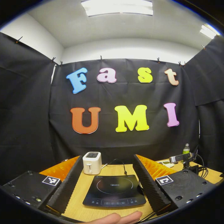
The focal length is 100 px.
> If I'm looking through this camera, how far away is the surface at column 117, row 125? Reply in plain English.
The range from the camera to the surface at column 117, row 125 is 100.9 cm.
> Please report the distance between the lens and the surface at column 43, row 175. Reply in plain English.
From the lens, the surface at column 43, row 175 is about 6.0 cm away.
> Find the distance between the surface at column 157, row 111 and the camera. Reply in plain English.
Looking through the camera, the surface at column 157, row 111 is about 103.4 cm away.
> camera to the surface at column 154, row 111 distance pls
Reply in plain English.
Relative to the camera, the surface at column 154, row 111 sits at a depth of 103.6 cm.
> How far is the surface at column 161, row 69 from the surface at column 43, row 175? Reply in plain English.
A string stretched from the surface at column 161, row 69 to the surface at column 43, row 175 would measure 154.8 cm.
> At what distance from the camera does the surface at column 161, row 69 appear? Reply in plain English.
Measured from the camera, the surface at column 161, row 69 is 115.9 cm away.
> Out of the surface at column 162, row 53 and the surface at column 138, row 84, which one is the farther away? Reply in plain English.
In this photo, of the surface at column 162, row 53 and the surface at column 138, row 84, the more distant one is the surface at column 162, row 53.
